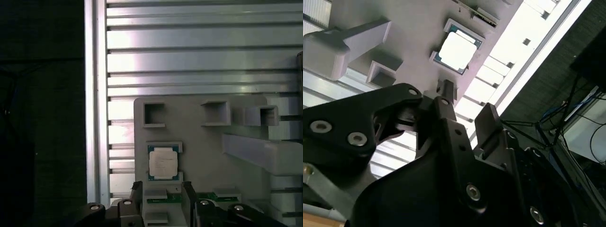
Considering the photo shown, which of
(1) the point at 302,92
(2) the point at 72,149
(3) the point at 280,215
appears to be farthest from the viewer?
(2) the point at 72,149

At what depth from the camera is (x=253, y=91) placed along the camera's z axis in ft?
1.017

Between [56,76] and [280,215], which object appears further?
[56,76]

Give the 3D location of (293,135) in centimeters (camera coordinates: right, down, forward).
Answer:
(23.7, 3.3, 30.7)

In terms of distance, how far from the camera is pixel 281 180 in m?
0.305

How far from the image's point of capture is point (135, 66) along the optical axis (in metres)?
0.313

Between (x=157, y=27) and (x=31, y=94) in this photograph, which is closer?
(x=157, y=27)

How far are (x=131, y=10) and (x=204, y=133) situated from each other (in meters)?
0.240

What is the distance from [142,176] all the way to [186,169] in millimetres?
72

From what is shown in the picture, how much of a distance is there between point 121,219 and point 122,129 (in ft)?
0.727

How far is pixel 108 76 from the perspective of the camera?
316 mm

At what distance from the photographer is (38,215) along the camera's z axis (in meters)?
1.125

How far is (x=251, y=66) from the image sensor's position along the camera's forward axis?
311 millimetres

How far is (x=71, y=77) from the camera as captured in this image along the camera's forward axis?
1.144 meters

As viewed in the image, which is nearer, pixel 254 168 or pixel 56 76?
pixel 254 168

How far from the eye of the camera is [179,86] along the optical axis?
312mm

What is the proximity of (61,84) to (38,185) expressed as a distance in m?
0.636

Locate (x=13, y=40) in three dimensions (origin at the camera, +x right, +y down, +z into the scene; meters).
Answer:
(-0.862, -0.475, 1.163)

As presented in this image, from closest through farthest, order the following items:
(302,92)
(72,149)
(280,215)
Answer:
(280,215), (302,92), (72,149)

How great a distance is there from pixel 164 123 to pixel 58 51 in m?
1.111

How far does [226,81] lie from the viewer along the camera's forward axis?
31.1 centimetres

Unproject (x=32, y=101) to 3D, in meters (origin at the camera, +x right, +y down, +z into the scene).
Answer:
(-0.732, -0.091, 1.148)

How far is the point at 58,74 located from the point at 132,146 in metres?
1.044
